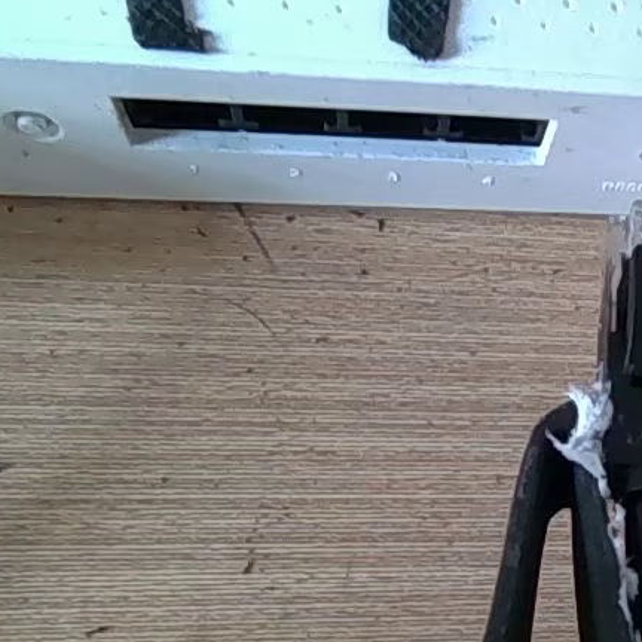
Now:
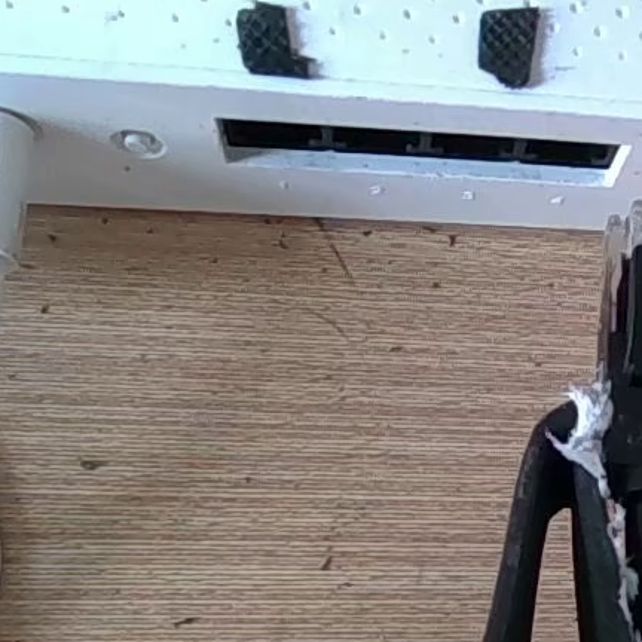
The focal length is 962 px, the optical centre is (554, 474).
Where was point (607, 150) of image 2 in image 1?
[536, 126]
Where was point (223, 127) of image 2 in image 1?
[123, 106]
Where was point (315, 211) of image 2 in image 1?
[234, 196]
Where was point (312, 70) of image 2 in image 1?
[209, 44]
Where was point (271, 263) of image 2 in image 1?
[187, 252]
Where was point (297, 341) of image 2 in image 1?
[216, 333]
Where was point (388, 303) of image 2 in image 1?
[312, 292]
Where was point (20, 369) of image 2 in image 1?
out of view
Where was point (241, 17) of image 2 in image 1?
out of view
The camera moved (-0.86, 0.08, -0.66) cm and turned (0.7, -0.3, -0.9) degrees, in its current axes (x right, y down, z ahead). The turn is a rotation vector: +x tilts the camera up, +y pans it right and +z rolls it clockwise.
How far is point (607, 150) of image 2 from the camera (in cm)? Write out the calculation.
Same point in image 1: (536, 126)
Lens distortion: small
With the camera's turn undone = (536, 126) rotated by (-0.7, 0.3, 0.9) degrees = (546, 139)
Disparity in x = 546 - 607 = -61 px
Pixels from centre = 546 - 554 = -8 px
Depth = (focal length · move right - pixels from centre · move ahead) / disparity = (962 · (-0.86) - (-8) · (-0.66)) / (-61) = (-827.32 - 5.28) / (-61) = -832.6 / (-61) = 13.6 cm
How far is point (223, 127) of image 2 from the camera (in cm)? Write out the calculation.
Same point in image 1: (123, 106)
Lens distortion: small
With the camera's turn undone = (123, 106) rotated by (-0.7, 0.3, 0.9) degrees = (137, 114)
Disparity in x = 137 - 223 = -86 px
Pixels from centre = 137 - 554 = -417 px
Depth = (focal length · move right - pixels from centre · move ahead) / disparity = (962 · (-0.86) - (-417) · (-0.66)) / (-86) = (-827.32 - 275.22) / (-86) = -1102.54 / (-86) = 12.8 cm
